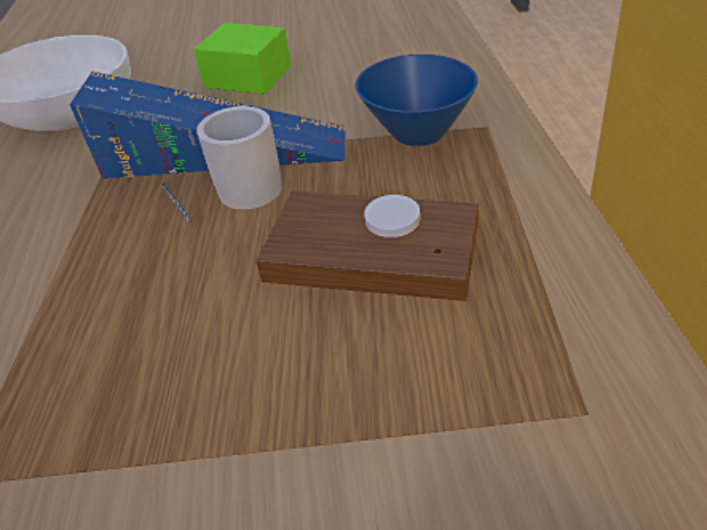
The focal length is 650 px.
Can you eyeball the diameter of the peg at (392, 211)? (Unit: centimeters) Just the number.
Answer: 4
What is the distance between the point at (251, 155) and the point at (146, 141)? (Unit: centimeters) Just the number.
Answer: 11
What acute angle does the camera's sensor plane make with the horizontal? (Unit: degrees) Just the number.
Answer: 47
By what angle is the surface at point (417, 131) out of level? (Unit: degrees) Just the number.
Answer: 59
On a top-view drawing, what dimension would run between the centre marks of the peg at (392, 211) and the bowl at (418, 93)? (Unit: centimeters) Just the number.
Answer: 15
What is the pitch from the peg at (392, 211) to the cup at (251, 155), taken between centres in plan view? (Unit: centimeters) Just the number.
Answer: 14
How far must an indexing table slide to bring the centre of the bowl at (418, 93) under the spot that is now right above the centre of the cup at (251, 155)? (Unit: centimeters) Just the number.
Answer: 16
